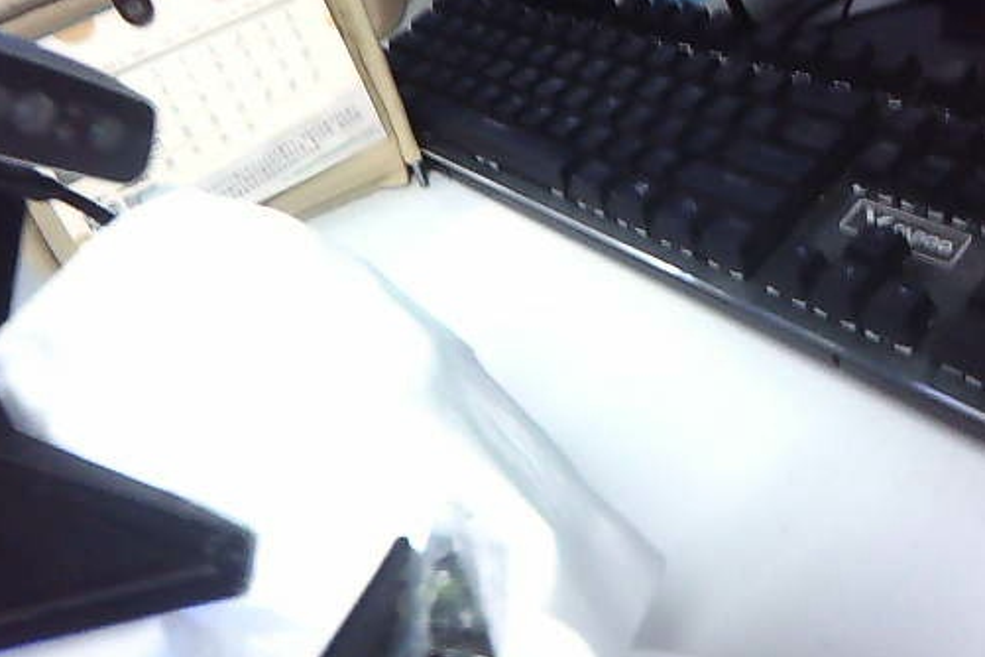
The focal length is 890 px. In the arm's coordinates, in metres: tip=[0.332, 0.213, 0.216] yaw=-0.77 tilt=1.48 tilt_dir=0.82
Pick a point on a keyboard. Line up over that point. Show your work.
Keyboard: pixel (893, 203)
Spot straight below the gripper: below the image
Error right in the image ≈ 0.117 m
Error up in the image ≈ 0.211 m
Image right, in the arm's axes = (cos(yaw), sin(yaw)) = (cos(-0.77), sin(-0.77)) = (0.718, -0.696)
Image up, in the arm's axes = (-sin(yaw), cos(yaw)) = (0.696, 0.718)
Move = error right · image right + error up · image up = 0.117 · (0.718, -0.696) + 0.211 · (0.696, 0.718) = (0.231, 0.070) m
New position = tip + move = (0.332, 0.213) + (0.231, 0.070) = (0.563, 0.283) m
Distance to move = √(0.231² + 0.070²) = 0.241 m
Lined up already (within 0.02 m)? 0.241 ≥ 0.02, so no
